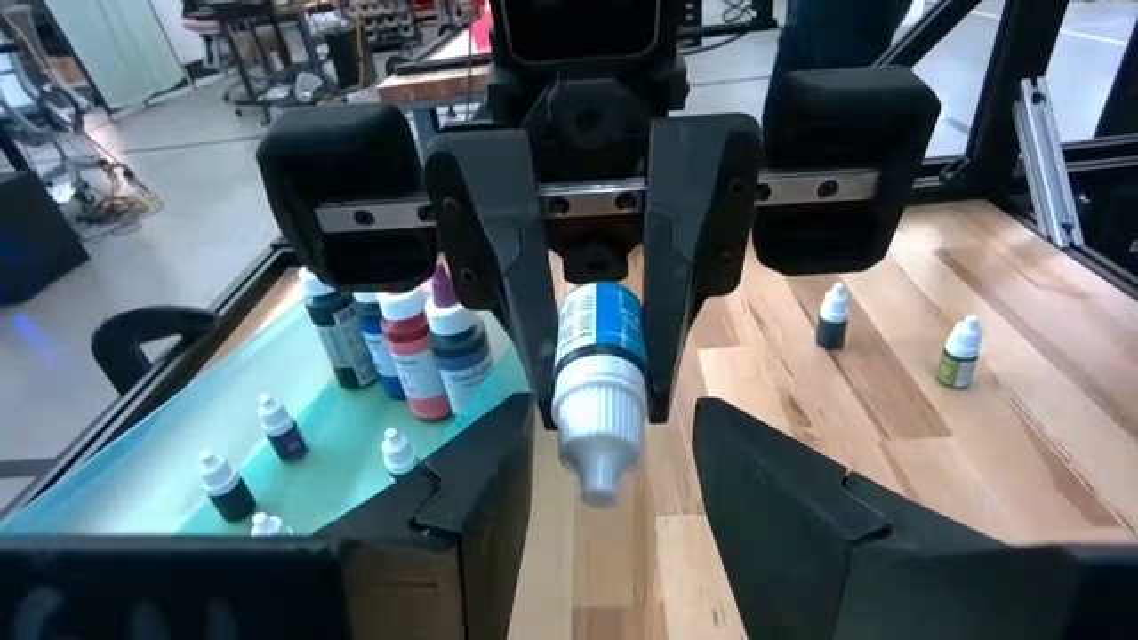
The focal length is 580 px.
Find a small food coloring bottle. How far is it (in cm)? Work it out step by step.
Pixel: (226, 489)
Edges: (201, 452), (245, 517)
Apparent span = √((245 - 201)² + (517 - 452)²) = 78 px
True span ≈ 4.7 cm
Depth = focal length · true span / apparent span = 580 · 4.7 / 78 = 34.9 cm
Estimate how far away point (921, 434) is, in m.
0.335
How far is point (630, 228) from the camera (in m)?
0.187
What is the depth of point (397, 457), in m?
0.321
